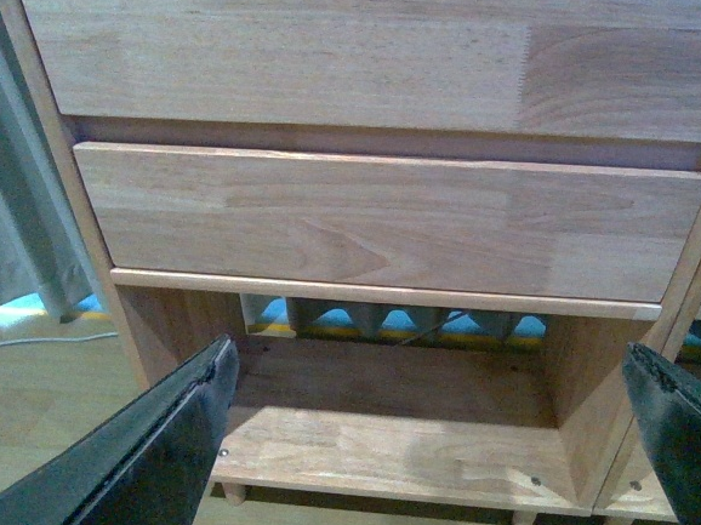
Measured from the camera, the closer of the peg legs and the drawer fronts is the drawer fronts.
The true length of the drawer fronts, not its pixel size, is 53.8 cm.
